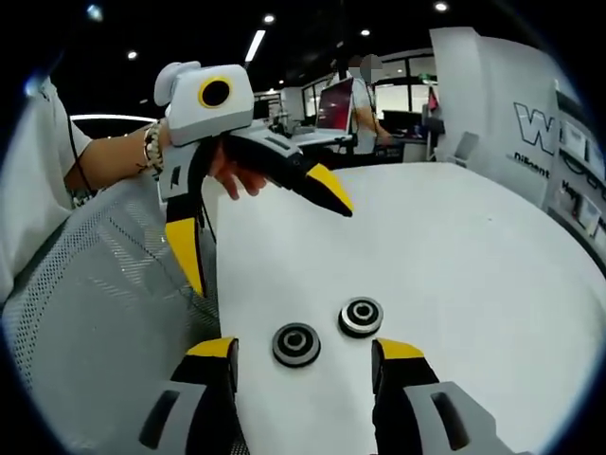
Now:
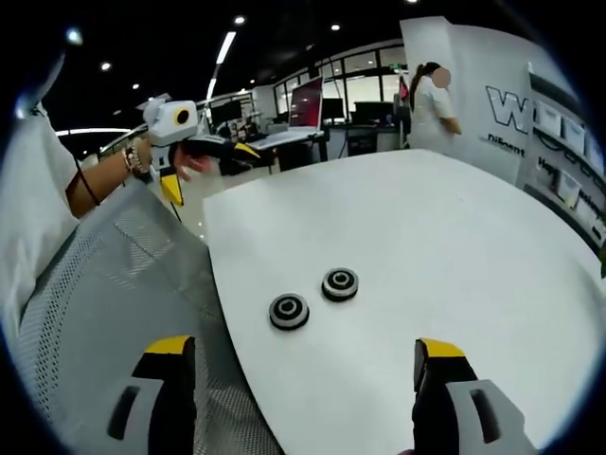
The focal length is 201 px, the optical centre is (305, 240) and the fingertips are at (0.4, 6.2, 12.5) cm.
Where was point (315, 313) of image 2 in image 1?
[328, 349]
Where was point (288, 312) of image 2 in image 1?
[295, 347]
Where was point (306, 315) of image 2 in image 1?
[316, 351]
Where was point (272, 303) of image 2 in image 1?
[276, 333]
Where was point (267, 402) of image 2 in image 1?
[259, 440]
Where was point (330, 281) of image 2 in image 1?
[350, 312]
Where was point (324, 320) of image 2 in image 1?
[337, 358]
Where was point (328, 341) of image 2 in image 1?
[339, 382]
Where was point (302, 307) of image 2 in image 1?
[313, 342]
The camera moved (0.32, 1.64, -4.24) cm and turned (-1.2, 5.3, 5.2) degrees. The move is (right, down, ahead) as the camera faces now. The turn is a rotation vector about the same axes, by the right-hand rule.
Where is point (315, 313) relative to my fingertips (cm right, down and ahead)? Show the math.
Match in image 1: (328, 349)
Lens distortion: too large to triangulate
Depth ~ 21.8 cm
Right of the camera ~ 1.2 cm
Down from the camera ~ 8.3 cm
From the fingertips = (right, down, depth) - fingertips = (1.2, 8.3, 21.8) - (0.4, 6.2, 12.5) = (0.8, 2.1, 9.3) cm
Is that point where the fingertips would close? no
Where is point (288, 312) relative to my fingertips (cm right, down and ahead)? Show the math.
Match in image 1: (295, 347)
Lens distortion: too large to triangulate
Depth ~ 20.4 cm
Right of the camera ~ -1.8 cm
Down from the camera ~ 7.6 cm
From the fingertips = (right, down, depth) - fingertips = (-1.8, 7.6, 20.4) - (0.4, 6.2, 12.5) = (-2.2, 1.4, 7.9) cm
Is that point where the fingertips would close? no
